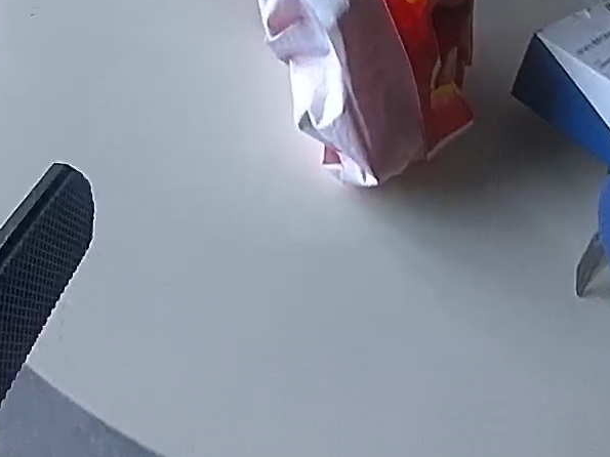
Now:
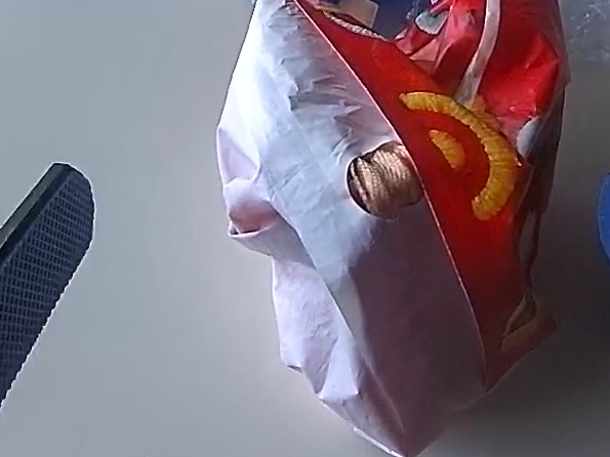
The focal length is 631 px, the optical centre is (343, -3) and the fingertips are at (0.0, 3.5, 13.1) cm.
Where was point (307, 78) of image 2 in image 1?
out of view
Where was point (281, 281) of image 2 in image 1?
[285, 69]
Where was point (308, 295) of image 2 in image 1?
[312, 68]
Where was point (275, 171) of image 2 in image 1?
out of view
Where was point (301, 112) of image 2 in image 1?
out of view
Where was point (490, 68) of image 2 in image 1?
out of view
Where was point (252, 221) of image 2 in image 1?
[279, 25]
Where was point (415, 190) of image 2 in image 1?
out of view
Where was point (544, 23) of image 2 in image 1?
out of view
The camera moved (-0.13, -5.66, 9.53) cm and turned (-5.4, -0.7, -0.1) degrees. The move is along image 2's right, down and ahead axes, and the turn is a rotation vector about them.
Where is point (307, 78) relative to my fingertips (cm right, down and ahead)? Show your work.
Same point in image 1: out of view, so can't triangulate
Depth by eye ≈ 11.9 cm
Right of the camera = (x - centre x) × depth / focal length = (307 - 343) × 11.9 / 631 = -0.7 cm
Down from the camera = (y - centre y) × depth / focal length = (78 - (-3)) × 11.9 / 631 = 1.5 cm
Offset = (right, down, depth) - fingertips = (-0.7, 1.5, 11.9) - (0.0, 3.5, 13.1) = (-0.7, -2.0, -1.2) cm
Between the fingers? no
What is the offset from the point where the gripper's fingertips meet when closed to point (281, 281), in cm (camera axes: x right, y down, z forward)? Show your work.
Same point in image 1: (285, 69)
Lens distortion: too large to triangulate
Depth by eye ≈ 11.8 cm
Right of the camera ≈ -1.3 cm
Down from the camera ≈ 5.7 cm
Offset = (right, down, depth) - fingertips = (-1.3, 5.7, 11.8) - (0.0, 3.5, 13.1) = (-1.3, 2.2, -1.3) cm
Between the fingers? no
